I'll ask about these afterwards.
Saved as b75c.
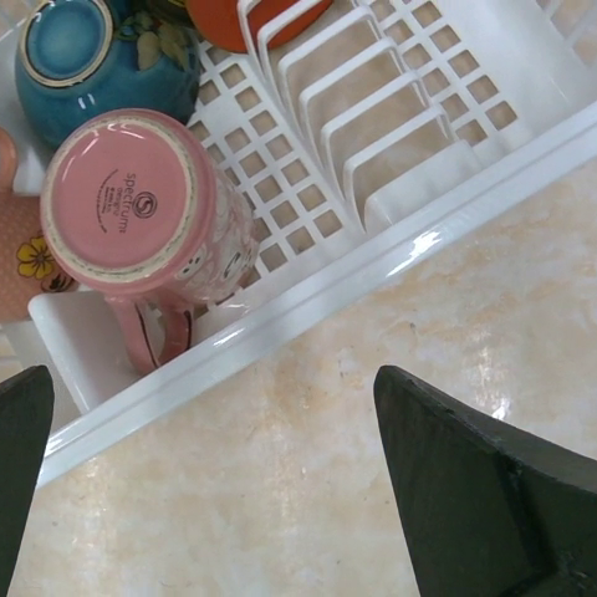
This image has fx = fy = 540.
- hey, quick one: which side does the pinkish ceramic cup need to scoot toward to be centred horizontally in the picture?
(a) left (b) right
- b
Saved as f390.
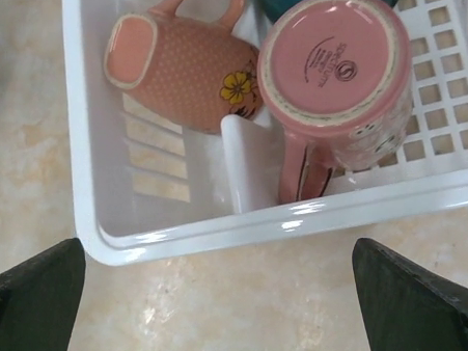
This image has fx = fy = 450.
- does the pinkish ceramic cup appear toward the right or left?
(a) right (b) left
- a
